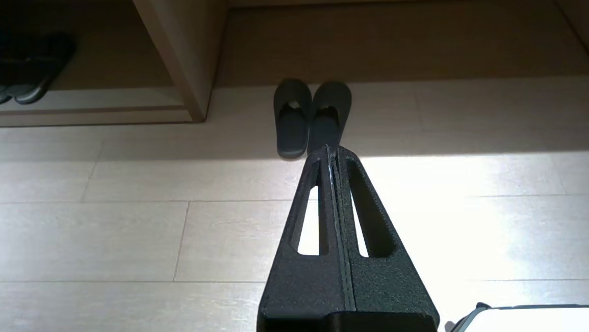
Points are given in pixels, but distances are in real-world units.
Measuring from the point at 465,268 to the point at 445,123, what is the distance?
1.280ft

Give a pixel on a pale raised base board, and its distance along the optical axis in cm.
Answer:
(76, 111), 92.5 cm

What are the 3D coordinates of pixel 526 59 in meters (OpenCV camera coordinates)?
(0.708, -0.325, 0.988)

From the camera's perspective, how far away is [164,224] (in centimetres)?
80.7

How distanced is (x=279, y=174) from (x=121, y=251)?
41.6cm

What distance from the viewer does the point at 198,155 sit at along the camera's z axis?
90.2 centimetres

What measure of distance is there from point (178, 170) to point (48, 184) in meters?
0.349

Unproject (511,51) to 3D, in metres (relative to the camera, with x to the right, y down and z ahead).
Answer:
(0.676, -0.357, 1.010)

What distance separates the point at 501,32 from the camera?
1054mm

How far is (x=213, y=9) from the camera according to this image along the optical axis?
1033mm

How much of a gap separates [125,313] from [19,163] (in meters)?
0.559

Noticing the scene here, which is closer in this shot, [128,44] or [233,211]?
[233,211]

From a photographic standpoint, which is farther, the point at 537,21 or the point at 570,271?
the point at 537,21

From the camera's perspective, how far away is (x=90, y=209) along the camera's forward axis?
2.766ft

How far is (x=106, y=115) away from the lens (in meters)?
0.935

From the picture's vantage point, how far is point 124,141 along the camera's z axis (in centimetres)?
94.4

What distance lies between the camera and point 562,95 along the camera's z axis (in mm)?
912
